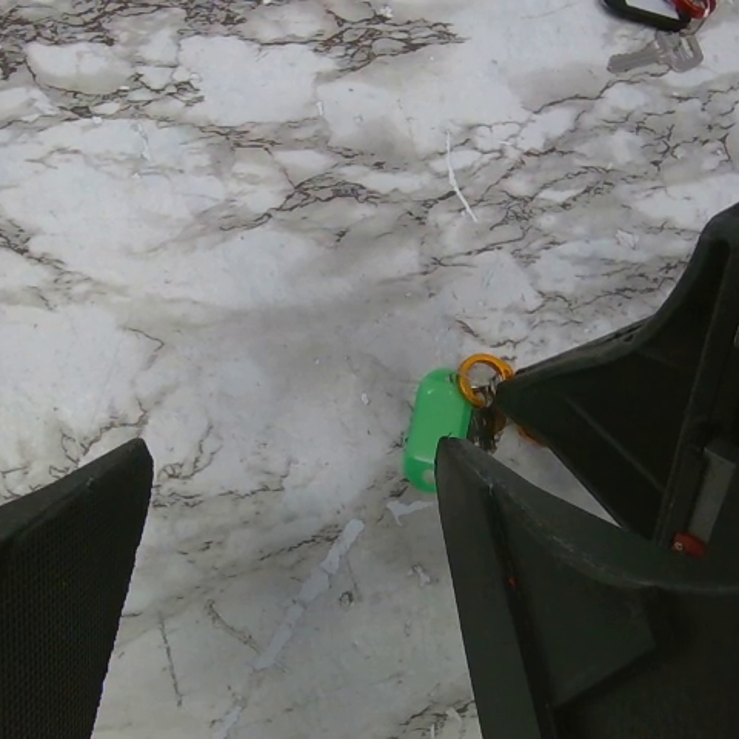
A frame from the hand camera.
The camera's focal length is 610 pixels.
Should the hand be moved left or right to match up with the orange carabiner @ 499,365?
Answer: Right.
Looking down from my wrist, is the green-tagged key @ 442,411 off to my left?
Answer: No.
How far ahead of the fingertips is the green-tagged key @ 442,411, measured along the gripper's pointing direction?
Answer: I'd say 58 millimetres.
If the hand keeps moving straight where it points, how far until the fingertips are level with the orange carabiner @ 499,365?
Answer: 75 millimetres.
